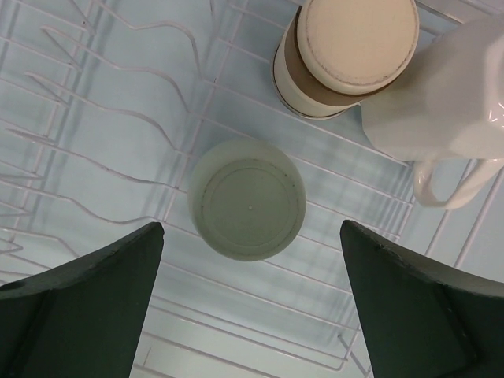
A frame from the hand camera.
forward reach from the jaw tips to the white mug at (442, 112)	5.5 cm
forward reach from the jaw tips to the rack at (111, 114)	13.5 cm
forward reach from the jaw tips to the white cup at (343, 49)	7.7 cm
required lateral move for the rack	left
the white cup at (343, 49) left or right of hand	right
